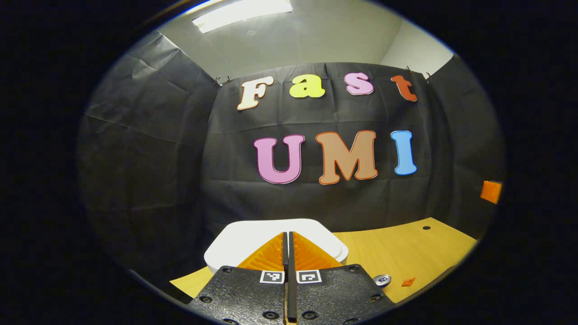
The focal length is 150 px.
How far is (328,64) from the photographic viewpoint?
0.78 meters

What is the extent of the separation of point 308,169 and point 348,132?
1.008 ft

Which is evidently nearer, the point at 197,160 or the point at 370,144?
the point at 370,144

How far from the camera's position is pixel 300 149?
74.3cm

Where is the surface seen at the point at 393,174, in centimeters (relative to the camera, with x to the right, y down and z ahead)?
(57.7, 6.9, 64.3)

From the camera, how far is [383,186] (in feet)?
2.17

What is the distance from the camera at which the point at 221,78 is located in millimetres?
965

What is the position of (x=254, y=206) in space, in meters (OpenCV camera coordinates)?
(-0.211, 0.290, 0.816)

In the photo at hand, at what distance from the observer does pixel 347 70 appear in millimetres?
729

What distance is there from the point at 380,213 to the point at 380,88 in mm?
869

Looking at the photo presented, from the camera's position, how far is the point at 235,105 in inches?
35.22

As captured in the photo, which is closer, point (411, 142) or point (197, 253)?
point (411, 142)

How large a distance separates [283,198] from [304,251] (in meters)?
0.68

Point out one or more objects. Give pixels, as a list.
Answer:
- can (383, 280)
- white desktop bin (244, 241)
- orange block (491, 192)

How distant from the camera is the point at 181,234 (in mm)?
595

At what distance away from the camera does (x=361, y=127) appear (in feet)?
2.21

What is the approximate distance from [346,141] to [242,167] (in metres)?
0.61

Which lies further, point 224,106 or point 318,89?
point 224,106
